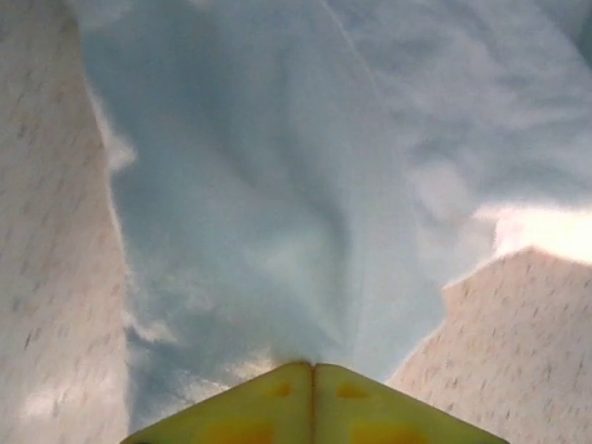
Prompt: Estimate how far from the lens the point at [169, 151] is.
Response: 17.3 cm

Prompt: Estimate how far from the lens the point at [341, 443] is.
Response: 6.5 cm

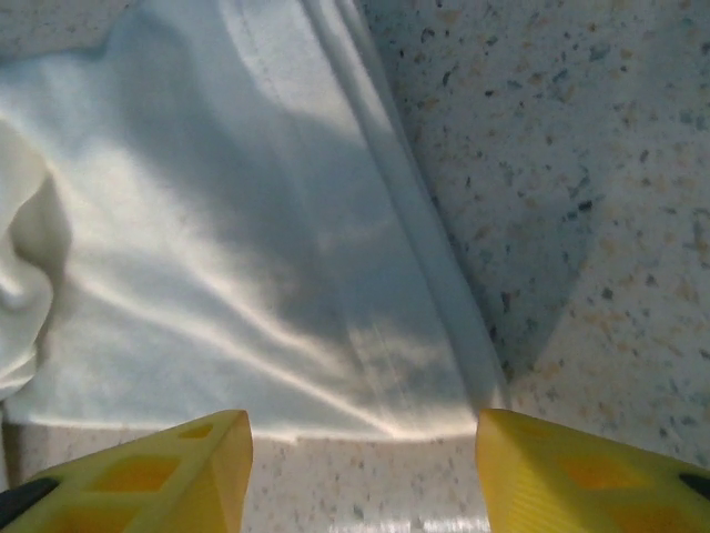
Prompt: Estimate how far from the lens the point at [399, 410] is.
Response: 11.2 cm

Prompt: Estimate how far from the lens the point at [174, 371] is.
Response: 14.8 cm

